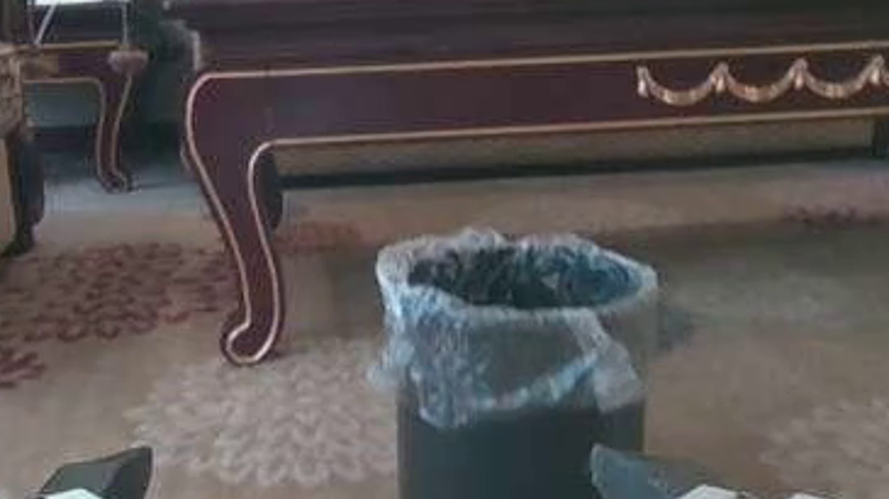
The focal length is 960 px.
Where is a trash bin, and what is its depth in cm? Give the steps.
Position in the image: (520, 341)
Opposite edges: (395, 390), (641, 384)
Size in the image = sqrt((641 - 395)^2 + (390 - 384)^2) = 246 px
Physical size: about 19.7 cm
Distance = focal length * physical size / size in the image = 960 * 19.7 / 246 = 76.9 cm
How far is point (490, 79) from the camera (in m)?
1.284
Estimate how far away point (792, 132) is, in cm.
254.9
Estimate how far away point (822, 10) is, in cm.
128.0
